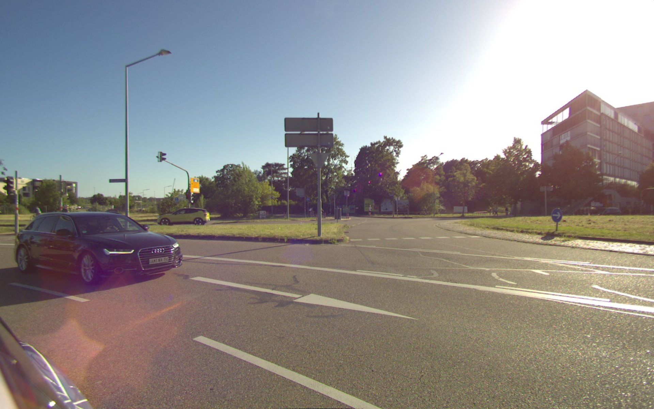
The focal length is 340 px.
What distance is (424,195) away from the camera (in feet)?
246

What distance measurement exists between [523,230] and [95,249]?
15935 mm

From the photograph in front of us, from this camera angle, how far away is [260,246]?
12568 millimetres

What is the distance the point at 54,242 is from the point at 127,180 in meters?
13.9

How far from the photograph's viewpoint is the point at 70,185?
22.0 meters

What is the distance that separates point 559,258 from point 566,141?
62044 mm

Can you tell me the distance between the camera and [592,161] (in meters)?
55.2

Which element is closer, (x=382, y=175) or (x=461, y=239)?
(x=461, y=239)

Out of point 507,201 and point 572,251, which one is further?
point 507,201

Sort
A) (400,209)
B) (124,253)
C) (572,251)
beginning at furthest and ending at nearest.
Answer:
1. (400,209)
2. (572,251)
3. (124,253)

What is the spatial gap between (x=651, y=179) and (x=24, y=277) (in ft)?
310

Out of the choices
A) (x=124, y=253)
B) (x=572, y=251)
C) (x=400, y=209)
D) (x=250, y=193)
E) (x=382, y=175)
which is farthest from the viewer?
(x=400, y=209)

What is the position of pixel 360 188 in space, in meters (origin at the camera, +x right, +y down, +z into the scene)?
(7.81, -2.93, 68.20)

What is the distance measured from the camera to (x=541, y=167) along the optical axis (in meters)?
58.9

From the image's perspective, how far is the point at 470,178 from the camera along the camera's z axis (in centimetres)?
5751

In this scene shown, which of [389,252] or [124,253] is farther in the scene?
[389,252]

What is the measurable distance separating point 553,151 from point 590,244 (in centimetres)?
5889

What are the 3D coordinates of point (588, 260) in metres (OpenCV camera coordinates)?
(6.25, 1.31, 7.97)

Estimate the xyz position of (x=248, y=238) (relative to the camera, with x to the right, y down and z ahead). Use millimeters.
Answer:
(-3105, 1415, 14312)

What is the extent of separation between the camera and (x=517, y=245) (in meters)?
11.2

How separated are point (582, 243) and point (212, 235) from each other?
13.9 metres

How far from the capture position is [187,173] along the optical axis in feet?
114

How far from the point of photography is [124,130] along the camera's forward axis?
19.9 metres
